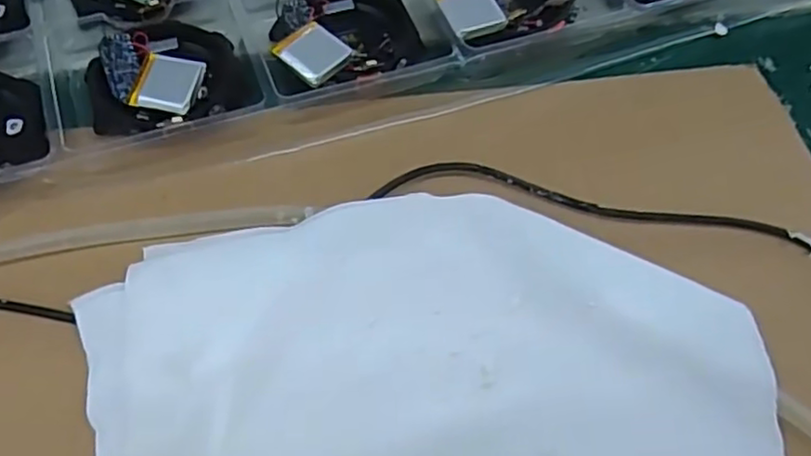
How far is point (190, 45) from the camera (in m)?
0.23
